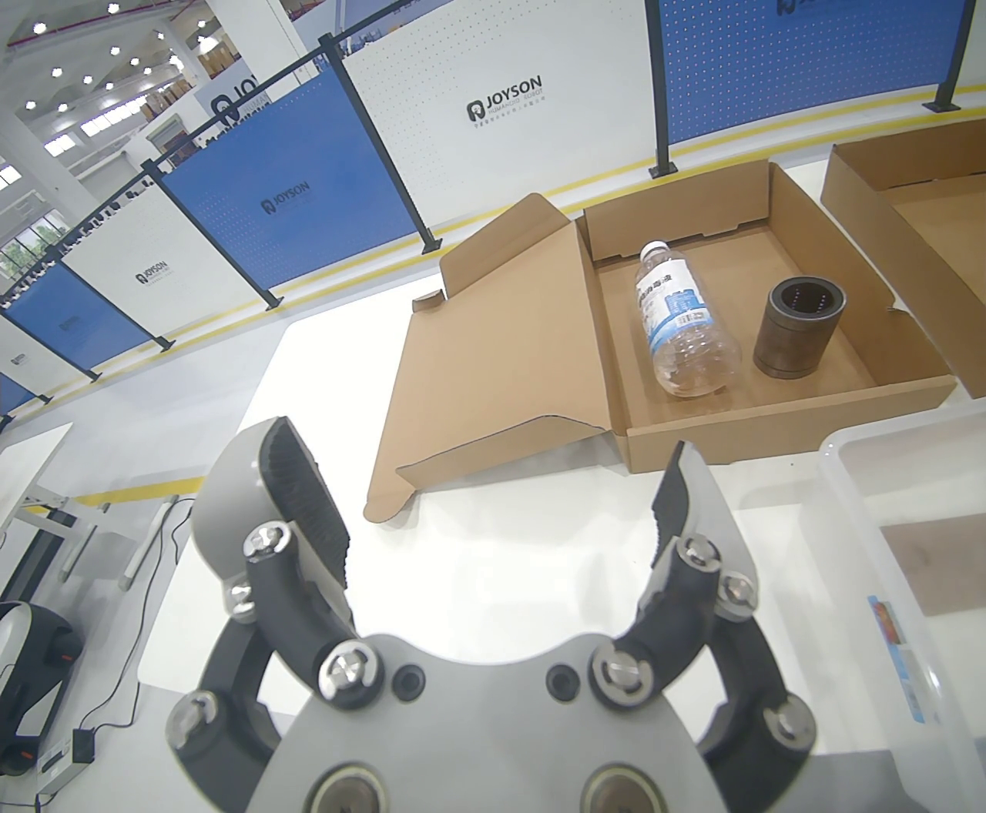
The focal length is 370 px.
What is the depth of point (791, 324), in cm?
26.5
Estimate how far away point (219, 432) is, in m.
2.239
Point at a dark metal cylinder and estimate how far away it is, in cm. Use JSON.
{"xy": [797, 326], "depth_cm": 26.4}
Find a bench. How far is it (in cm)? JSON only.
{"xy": [540, 523], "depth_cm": 32.0}
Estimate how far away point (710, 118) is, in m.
1.820
